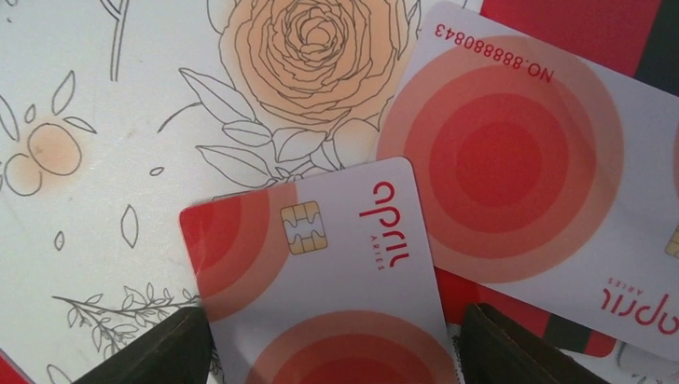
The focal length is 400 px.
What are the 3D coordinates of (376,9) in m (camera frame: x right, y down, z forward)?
(0.008, -0.039, 0.085)

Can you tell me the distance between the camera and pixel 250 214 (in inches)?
3.60

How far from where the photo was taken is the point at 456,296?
0.312ft

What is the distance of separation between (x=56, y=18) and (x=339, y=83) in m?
0.06

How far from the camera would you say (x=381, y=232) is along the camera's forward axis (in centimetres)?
9.3

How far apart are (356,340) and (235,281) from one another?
3.2 cm

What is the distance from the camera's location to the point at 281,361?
0.321ft

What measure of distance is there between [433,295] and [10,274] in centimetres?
10.2

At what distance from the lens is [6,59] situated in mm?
86

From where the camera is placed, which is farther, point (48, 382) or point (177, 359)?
point (48, 382)

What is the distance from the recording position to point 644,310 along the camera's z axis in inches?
3.74

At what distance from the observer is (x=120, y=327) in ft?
0.32

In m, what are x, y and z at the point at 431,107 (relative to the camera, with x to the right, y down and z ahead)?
(0.020, -0.019, 0.088)

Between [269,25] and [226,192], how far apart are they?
0.04 meters

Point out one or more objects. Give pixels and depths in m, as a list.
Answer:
- red striped card (605, 5): 0.084 m
- pale chip card (335, 266): 0.094 m

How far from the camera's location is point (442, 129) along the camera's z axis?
89 mm
